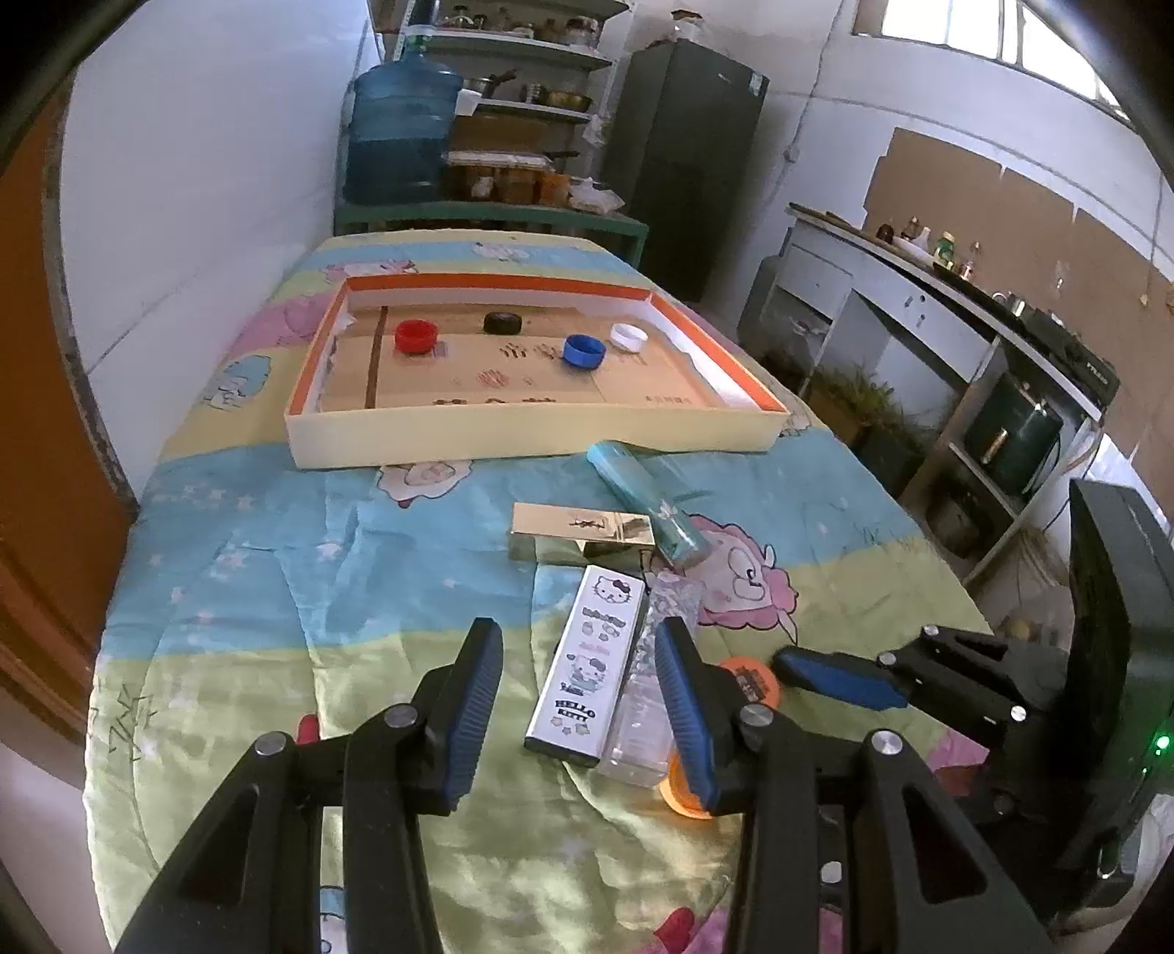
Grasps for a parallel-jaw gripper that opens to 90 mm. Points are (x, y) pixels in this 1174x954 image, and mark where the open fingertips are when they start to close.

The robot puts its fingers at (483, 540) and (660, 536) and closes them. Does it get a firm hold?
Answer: Yes

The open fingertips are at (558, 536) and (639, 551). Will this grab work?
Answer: No

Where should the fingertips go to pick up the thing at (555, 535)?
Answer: [[547, 597], [608, 497]]

